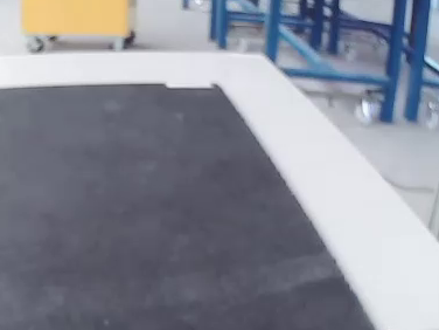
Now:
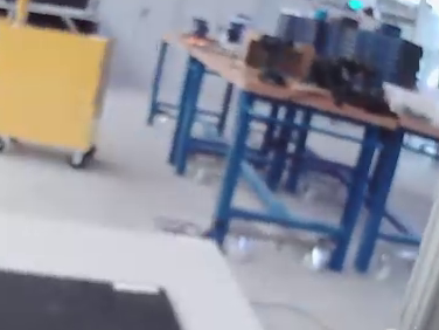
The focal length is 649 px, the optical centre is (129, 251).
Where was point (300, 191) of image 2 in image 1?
[342, 52]
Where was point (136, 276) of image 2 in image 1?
[187, 79]
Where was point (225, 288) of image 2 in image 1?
[279, 82]
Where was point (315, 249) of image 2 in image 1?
[365, 102]
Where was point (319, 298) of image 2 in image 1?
[376, 143]
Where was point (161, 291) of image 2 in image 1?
[215, 85]
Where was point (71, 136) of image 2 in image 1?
[109, 24]
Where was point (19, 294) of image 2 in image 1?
[73, 100]
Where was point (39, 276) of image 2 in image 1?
[91, 86]
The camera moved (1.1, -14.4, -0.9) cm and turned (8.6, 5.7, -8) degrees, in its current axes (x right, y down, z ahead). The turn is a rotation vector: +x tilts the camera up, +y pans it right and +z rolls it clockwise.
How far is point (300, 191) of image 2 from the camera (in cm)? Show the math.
Same point in image 1: (342, 52)
Lens distortion: too large to triangulate
Estimated depth ~ 439.2 cm
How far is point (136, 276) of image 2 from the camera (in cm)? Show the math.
Same point in image 1: (187, 79)
Lens distortion: too large to triangulate
Estimated depth ~ 97.5 cm
